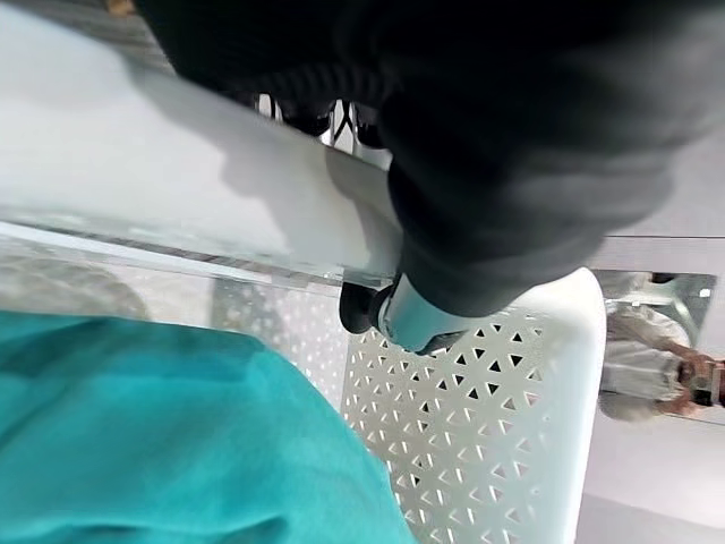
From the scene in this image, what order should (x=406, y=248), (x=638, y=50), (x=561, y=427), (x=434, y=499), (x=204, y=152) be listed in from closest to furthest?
(x=638, y=50)
(x=204, y=152)
(x=406, y=248)
(x=561, y=427)
(x=434, y=499)

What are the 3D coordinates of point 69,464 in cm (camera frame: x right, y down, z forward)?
(-7.1, 4.1, 8.4)

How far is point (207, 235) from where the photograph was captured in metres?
0.070

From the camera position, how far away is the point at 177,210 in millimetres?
64

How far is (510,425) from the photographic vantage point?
17.3cm

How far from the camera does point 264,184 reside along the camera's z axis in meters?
0.069

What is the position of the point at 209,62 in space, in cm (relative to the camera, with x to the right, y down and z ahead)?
(-3.0, -4.3, 6.6)

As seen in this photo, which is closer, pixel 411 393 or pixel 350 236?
pixel 350 236

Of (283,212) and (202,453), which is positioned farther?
(202,453)

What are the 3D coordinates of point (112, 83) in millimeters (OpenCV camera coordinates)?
(-39, -32, 53)

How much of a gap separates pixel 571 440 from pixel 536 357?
0.037 meters

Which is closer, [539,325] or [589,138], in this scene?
[589,138]

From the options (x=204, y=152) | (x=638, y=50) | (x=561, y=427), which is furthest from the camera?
(x=561, y=427)

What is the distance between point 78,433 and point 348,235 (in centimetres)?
8.5

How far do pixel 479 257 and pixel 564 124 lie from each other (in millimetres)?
27

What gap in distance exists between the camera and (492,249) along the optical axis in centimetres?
6.5

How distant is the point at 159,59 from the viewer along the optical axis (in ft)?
0.570

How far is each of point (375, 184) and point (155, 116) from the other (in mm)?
45

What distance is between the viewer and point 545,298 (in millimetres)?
133

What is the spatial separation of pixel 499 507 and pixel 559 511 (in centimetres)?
2.8

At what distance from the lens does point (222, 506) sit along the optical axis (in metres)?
0.086

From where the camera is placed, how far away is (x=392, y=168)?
67mm

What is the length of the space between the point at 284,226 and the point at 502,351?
143mm
